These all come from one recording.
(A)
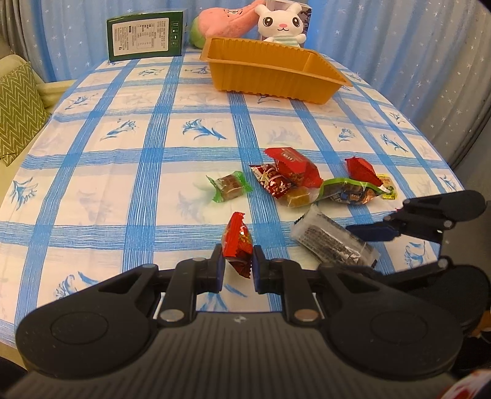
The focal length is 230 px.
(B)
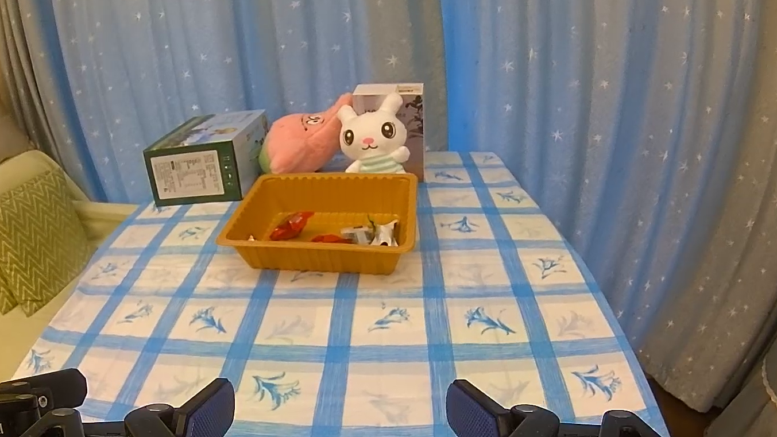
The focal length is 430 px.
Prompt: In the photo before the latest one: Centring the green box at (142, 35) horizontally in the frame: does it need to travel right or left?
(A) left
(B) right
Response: (B) right

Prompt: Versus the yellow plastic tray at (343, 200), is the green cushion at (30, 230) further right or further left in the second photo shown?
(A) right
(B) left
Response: (B) left

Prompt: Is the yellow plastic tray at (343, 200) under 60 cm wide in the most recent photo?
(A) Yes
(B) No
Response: (A) Yes

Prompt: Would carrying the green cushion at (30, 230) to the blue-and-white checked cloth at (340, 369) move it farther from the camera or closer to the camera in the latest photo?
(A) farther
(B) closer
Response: (B) closer

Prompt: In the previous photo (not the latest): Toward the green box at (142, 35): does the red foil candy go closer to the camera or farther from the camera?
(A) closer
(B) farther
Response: (B) farther

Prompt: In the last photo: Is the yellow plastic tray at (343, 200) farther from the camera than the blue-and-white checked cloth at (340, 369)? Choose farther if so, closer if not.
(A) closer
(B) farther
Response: (B) farther

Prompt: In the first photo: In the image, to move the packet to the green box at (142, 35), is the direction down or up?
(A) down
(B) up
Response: (B) up

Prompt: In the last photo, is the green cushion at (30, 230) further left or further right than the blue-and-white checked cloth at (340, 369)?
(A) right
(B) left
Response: (B) left

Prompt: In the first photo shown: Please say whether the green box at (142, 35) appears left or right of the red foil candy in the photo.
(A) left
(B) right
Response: (A) left

